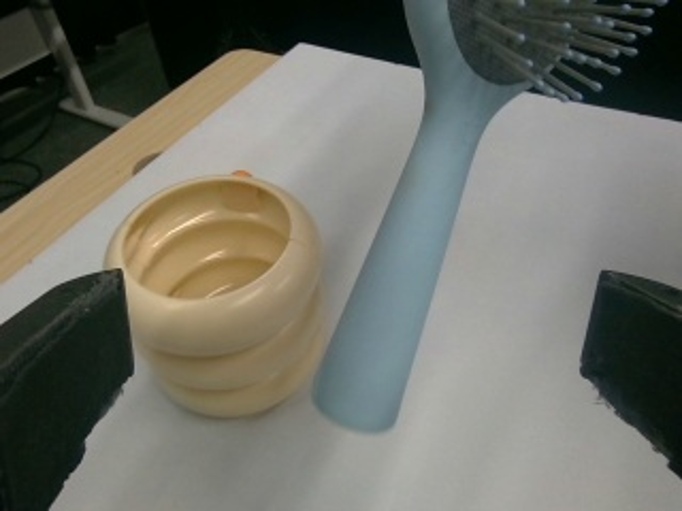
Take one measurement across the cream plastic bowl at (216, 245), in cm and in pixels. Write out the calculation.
Real span ≈ 12.7 cm
Edges: (186, 181), (270, 404)
Span in the image = √((270 - 186)² + (404 - 181)²) = 238 px
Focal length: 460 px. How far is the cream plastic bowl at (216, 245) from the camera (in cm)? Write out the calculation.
Depth = focal length × real span / span in the image = 460 × 12.7 / 238 = 24.5 cm
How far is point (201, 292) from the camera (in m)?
0.282
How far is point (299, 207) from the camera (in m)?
0.229
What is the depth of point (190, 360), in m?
0.210
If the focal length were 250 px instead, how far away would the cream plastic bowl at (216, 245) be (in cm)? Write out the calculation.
Depth = focal length × real span / span in the image = 250 × 12.7 / 238 = 13.3 cm
